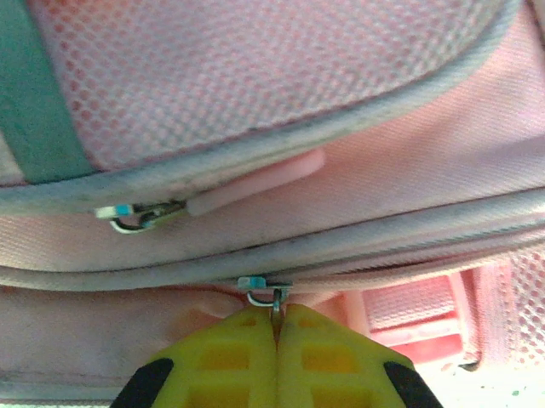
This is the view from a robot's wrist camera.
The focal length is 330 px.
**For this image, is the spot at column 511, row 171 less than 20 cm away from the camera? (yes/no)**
Yes

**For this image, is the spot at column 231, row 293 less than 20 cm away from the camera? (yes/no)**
Yes

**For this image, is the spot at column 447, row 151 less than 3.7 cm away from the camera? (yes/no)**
No

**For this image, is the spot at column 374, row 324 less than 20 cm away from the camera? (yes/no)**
Yes

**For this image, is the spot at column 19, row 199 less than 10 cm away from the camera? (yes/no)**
Yes

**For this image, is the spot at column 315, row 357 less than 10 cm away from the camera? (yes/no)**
Yes

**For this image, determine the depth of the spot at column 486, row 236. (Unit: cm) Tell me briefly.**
Roughly 8.3 cm.

